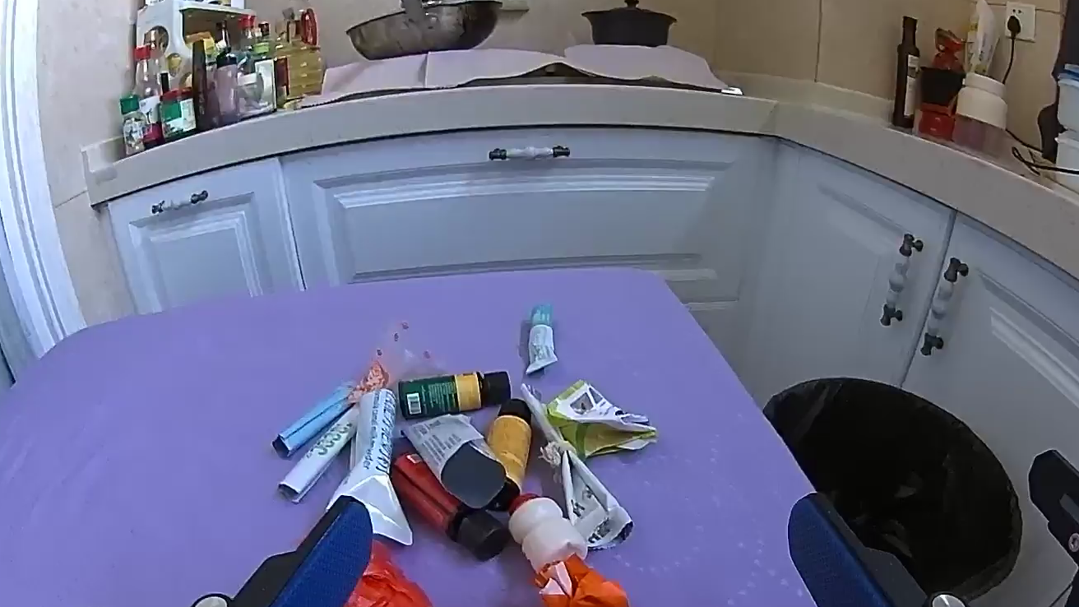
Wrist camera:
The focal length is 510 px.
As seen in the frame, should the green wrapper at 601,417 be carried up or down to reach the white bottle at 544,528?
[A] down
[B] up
[A]
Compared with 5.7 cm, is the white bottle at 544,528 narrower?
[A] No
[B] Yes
[B]
